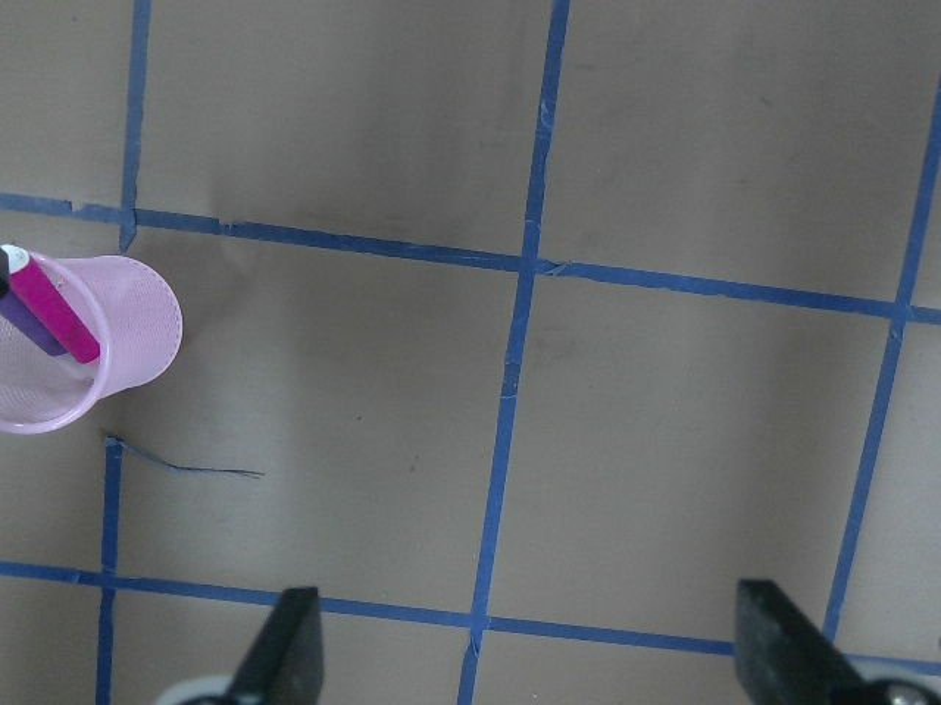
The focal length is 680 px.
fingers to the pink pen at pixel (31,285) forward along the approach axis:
162 mm
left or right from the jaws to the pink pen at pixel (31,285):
left
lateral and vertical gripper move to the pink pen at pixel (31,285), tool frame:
left 216 mm and up 71 mm
